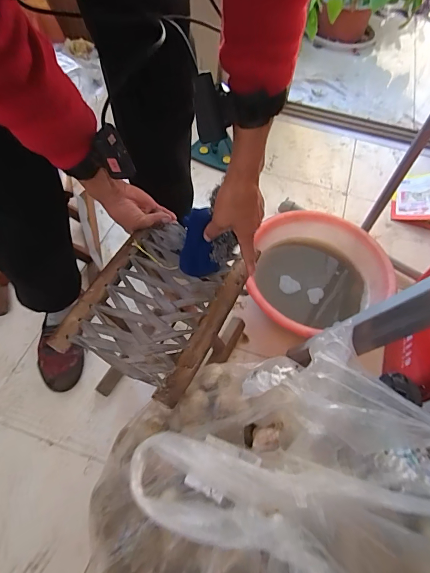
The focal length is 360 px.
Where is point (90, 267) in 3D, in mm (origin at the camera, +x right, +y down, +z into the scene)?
(-294, -44, 840)

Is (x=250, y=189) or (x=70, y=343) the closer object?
(x=250, y=189)

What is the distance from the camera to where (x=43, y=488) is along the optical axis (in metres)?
0.623

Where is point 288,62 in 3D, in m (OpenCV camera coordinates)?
(0.072, -0.219, 0.349)

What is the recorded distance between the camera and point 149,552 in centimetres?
37.0

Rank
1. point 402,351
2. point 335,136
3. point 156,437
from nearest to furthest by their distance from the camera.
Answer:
point 156,437
point 402,351
point 335,136

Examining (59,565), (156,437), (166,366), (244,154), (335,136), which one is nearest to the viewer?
(156,437)

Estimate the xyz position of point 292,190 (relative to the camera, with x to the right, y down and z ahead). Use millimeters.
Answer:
(232, -288, 1070)

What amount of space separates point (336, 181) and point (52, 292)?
863mm

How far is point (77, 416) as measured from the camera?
68.5 centimetres

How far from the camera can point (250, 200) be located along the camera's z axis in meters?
0.447

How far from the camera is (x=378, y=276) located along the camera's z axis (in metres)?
0.807

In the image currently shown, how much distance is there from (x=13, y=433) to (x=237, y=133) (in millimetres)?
654

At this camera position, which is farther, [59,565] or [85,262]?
[85,262]

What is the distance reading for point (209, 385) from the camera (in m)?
0.500

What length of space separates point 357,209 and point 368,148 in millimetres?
292

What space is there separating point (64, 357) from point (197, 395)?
354 millimetres

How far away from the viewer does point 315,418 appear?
0.366m

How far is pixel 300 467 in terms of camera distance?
0.337 m

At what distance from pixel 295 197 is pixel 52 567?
995 millimetres

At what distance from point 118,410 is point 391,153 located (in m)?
1.117

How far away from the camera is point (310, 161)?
1.128 meters
